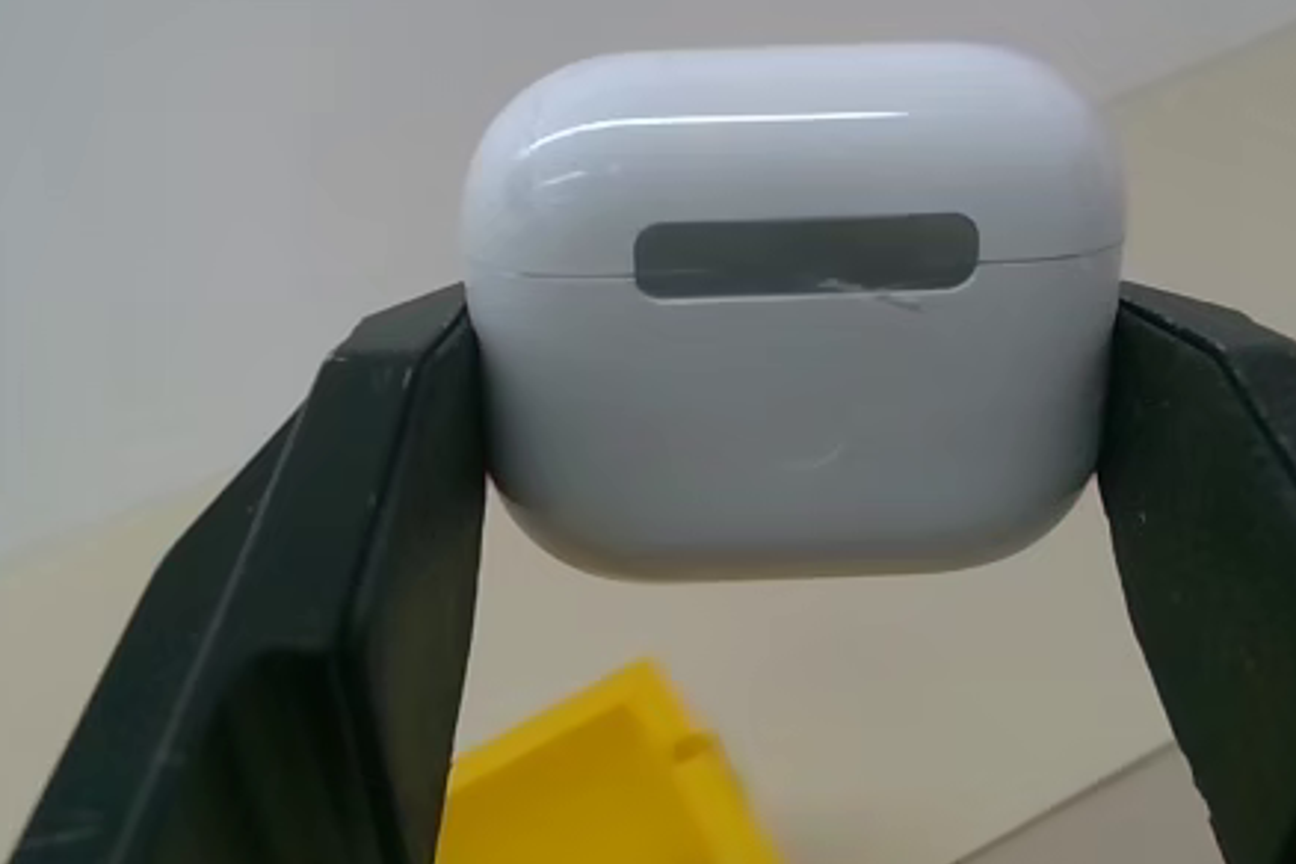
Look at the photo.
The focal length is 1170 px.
<question>the white case how wide
I need it in millimetres.</question>
<answer>48 mm.</answer>
